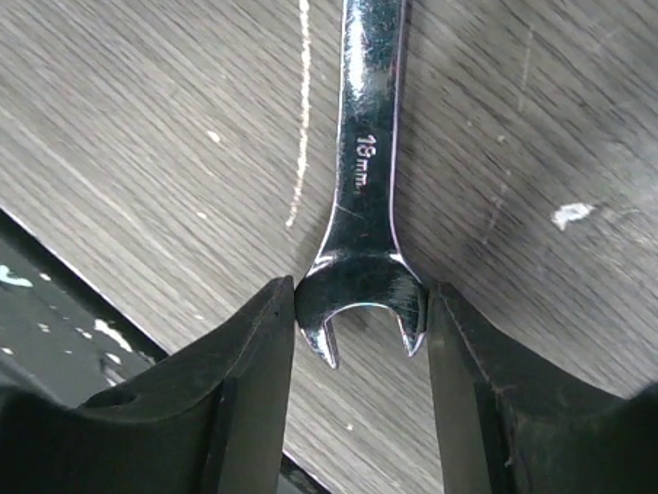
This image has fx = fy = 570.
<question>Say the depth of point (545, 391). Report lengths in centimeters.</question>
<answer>About 7.6 cm.</answer>
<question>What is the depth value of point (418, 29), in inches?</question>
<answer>It's roughly 5.0 in from the lens.</answer>
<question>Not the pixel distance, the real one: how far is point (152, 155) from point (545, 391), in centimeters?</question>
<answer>About 12.4 cm apart.</answer>
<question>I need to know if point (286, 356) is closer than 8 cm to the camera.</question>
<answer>No.</answer>
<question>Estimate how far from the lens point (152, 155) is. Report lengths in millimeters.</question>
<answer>Depth: 161 mm.</answer>
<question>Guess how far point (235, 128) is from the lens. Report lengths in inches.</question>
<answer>Its depth is about 5.9 in.</answer>
